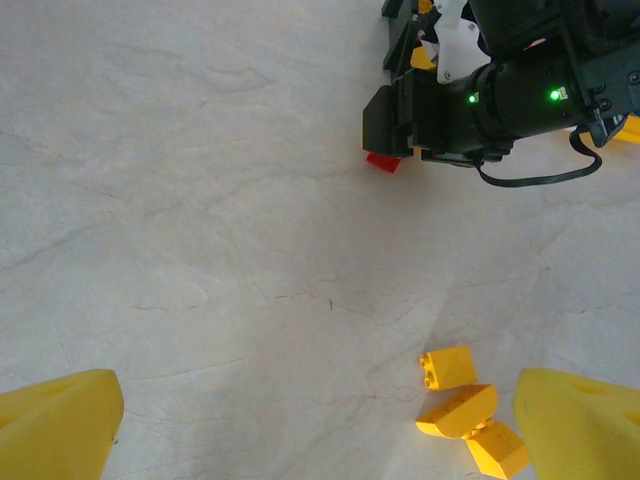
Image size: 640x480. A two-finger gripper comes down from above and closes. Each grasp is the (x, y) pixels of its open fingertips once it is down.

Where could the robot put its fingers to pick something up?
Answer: [[438, 336], [453, 449]]

